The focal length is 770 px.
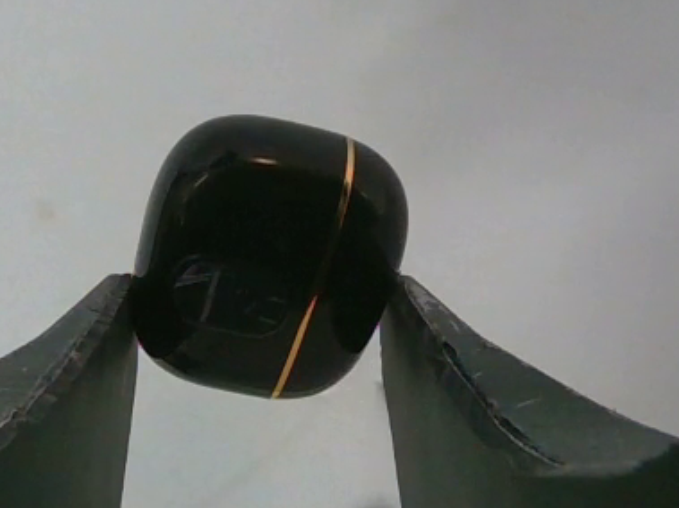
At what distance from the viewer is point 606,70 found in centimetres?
31.6

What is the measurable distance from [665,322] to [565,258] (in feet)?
0.204

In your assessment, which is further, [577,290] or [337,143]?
[577,290]

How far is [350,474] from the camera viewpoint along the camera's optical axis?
29.9 cm

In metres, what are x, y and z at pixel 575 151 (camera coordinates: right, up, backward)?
(0.094, 0.042, -0.316)

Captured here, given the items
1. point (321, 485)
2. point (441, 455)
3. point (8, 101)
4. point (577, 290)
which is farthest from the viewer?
point (577, 290)

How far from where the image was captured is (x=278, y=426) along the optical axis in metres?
0.284

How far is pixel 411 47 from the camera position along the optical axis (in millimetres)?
280

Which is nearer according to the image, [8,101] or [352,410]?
[8,101]

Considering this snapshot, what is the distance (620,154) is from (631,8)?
59mm

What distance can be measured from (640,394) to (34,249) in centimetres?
25.8

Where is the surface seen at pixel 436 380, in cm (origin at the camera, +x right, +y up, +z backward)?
(1.2, -1.6, -10.0)

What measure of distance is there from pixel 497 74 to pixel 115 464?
0.227 metres

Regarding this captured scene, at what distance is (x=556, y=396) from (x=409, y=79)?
206 mm

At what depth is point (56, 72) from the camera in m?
0.234

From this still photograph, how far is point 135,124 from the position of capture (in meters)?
0.246

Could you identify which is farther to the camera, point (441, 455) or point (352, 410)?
point (352, 410)

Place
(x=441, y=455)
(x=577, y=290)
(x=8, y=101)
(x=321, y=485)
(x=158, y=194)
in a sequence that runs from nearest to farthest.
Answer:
(x=441, y=455) < (x=158, y=194) < (x=8, y=101) < (x=321, y=485) < (x=577, y=290)

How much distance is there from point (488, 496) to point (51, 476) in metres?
0.045

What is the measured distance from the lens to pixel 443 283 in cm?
30.1

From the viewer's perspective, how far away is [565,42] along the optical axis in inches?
12.05

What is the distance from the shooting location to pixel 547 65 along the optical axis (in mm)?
304

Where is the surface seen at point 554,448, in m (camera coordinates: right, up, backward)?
(0.019, -0.017, -0.073)
